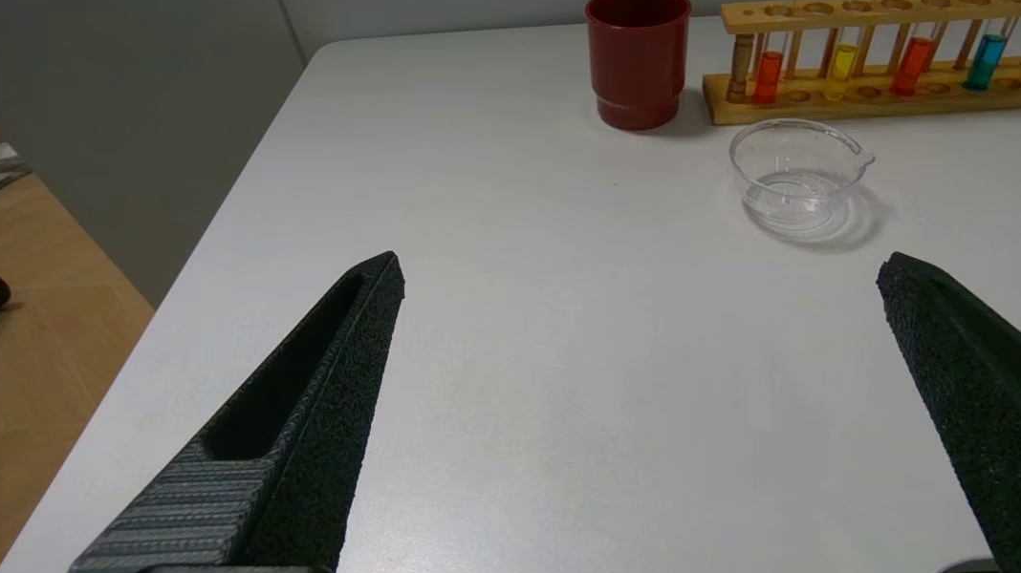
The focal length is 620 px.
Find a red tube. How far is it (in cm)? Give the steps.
Position in the image: (771, 61)
Opposite edges: (763, 103), (773, 51)
Apparent span = √((773 − 763)² + (103 − 51)²) = 53 px
Actual span ≈ 4.0 cm
Depth = focal length × actual span / apparent span = 620 × 4.0 / 53 = 46.8 cm
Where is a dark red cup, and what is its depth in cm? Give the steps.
Position in the image: (639, 87)
Opposite edges: (590, 58), (685, 58)
Apparent span = 685 − 590 = 95 px
Actual span ≈ 7.4 cm
Depth = focal length × actual span / apparent span = 620 × 7.4 / 95 = 48.3 cm
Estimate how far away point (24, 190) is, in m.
1.872
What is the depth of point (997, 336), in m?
0.094
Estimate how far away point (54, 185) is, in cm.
83.6
